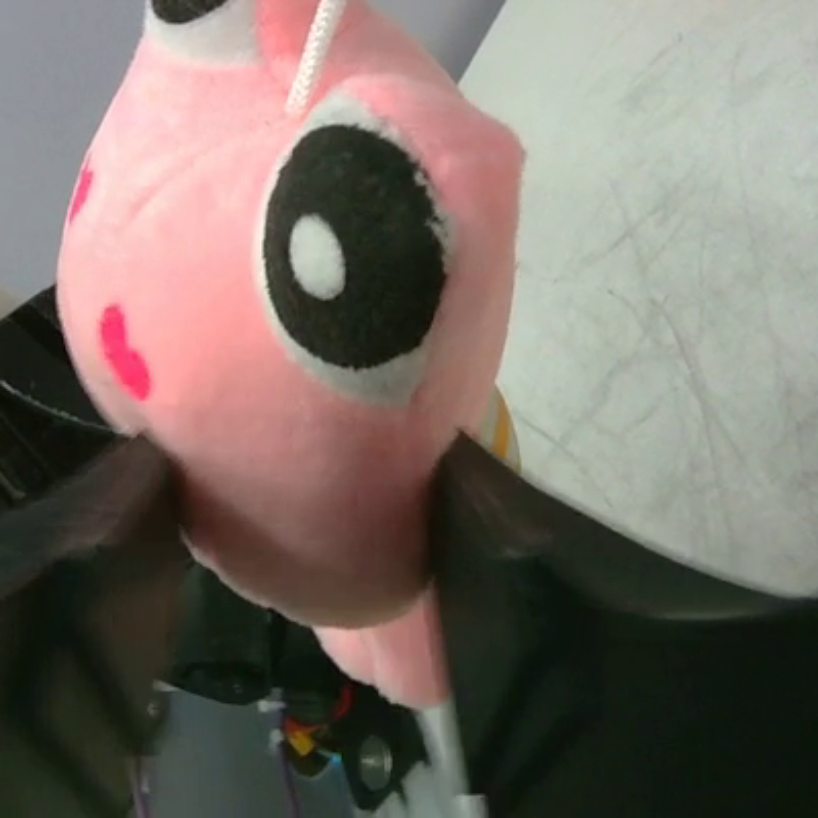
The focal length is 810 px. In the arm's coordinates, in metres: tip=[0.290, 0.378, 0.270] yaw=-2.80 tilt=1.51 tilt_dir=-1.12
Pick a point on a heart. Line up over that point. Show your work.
Heart: pixel (125, 358)
Where the gripper would land: right of the image
Offset right in the image ≈ 0.008 m (measured parallel to the ground, though from here the point appears left of the landing spot)
Offset up in the image ≈ -0.001 m
Image right, in the arm's axes = (cos(yaw), sin(yaw)) = (cos(-2.80), sin(-2.80)) = (-0.942, -0.335)
Image up, in the arm's axes = (-sin(yaw), cos(yaw)) = (0.335, -0.942)
Move = offset right · image right + offset up · image up = 0.008 · (-0.942, -0.335) + (-0.001) · (0.335, -0.942) = (-0.008, -0.002) m
Goal = tip + move = (0.290, 0.378) + (-0.008, -0.002) = (0.282, 0.376) m
Distance to move = √((-0.008)² + (-0.002)²) = 0.008 m
Lined up already (within 0.02 m)? 0.008 < 0.02, so yes
